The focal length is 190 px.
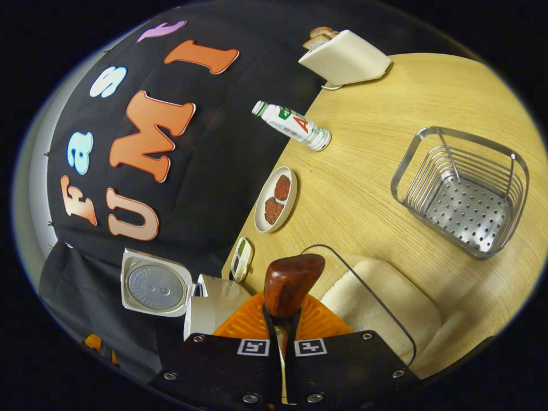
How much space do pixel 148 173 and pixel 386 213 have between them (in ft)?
2.58

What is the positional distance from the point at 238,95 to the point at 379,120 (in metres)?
0.51

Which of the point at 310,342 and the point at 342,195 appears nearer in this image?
the point at 310,342

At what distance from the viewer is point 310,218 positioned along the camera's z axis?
362 millimetres

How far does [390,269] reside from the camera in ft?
0.53

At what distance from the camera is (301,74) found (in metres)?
0.54

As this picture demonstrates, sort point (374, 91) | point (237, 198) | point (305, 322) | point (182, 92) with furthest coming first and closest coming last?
point (237, 198) → point (182, 92) → point (374, 91) → point (305, 322)

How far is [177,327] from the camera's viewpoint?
67.4 centimetres

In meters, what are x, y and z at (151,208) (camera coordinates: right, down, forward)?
(-0.561, 0.013, 0.700)

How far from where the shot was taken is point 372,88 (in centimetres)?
28.1

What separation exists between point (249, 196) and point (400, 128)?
0.65 metres

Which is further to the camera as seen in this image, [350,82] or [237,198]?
[237,198]

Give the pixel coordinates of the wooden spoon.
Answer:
(291, 282)

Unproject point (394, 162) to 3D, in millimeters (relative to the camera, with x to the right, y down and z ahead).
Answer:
(174, -72, 215)

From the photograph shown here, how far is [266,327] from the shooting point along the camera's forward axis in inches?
3.19

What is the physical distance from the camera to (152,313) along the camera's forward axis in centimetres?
40.1

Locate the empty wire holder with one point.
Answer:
(464, 192)

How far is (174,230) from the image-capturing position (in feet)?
2.62

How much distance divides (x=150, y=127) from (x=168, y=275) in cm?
60.0
